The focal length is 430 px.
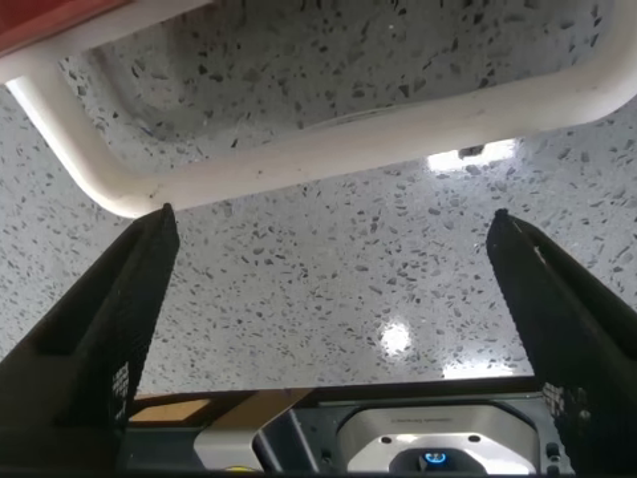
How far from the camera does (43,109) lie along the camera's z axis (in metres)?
0.11

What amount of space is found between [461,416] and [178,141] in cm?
26.1

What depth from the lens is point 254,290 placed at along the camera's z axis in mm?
196

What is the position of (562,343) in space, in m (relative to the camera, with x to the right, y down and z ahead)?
(0.049, 0.021, 0.088)

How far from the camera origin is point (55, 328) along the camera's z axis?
0.08 meters

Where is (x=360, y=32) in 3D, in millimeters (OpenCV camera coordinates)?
(12, -61, 127)

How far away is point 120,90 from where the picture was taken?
0.15 meters

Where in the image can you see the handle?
(329,140)

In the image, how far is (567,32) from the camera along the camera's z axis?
0.398 feet

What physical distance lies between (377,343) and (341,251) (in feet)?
0.19

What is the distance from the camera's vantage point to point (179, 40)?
0.13 meters

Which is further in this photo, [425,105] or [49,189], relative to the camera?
[49,189]

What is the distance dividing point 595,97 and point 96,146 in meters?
0.13

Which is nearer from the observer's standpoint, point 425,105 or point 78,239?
point 425,105

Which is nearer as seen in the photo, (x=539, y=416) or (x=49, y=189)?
(x=49, y=189)

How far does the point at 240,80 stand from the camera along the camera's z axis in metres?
0.14

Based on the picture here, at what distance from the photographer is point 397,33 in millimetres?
126
